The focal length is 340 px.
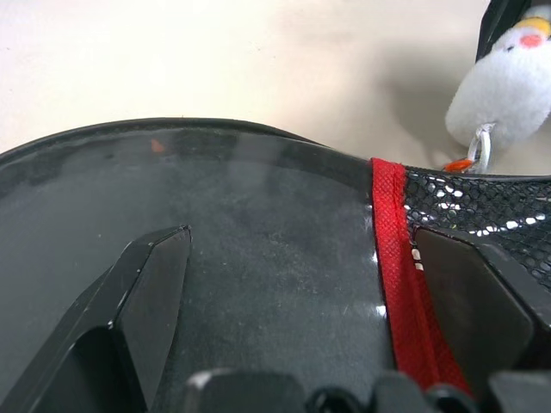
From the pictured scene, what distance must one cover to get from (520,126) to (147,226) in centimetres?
15.1

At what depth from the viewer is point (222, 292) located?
102 mm

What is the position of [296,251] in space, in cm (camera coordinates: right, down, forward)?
(0.8, 1.4, 11.0)

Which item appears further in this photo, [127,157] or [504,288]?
[127,157]

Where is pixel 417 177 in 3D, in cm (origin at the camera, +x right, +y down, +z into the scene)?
(5.1, -1.1, 11.6)

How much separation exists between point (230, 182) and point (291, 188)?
23 mm

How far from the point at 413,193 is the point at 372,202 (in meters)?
0.014

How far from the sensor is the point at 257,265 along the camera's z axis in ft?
0.352

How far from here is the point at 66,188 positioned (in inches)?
4.81

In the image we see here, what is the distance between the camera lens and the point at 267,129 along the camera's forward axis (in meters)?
0.140

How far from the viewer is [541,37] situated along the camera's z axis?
0.127m

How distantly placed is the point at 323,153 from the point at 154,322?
0.086 m

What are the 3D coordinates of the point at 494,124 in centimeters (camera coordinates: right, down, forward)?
(9.4, -3.6, 13.9)

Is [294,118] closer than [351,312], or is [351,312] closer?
[351,312]

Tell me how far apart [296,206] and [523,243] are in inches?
2.93

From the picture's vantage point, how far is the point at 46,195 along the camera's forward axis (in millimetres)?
119

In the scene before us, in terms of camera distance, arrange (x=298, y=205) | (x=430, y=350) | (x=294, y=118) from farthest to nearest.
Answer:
(x=294, y=118), (x=298, y=205), (x=430, y=350)

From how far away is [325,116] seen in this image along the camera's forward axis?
17.7 centimetres

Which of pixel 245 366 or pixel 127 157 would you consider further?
pixel 127 157

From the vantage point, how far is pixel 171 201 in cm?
12.2

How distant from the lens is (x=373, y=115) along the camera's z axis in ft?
0.582

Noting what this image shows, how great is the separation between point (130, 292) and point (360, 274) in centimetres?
7.0

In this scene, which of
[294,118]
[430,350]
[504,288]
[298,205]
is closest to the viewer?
[504,288]
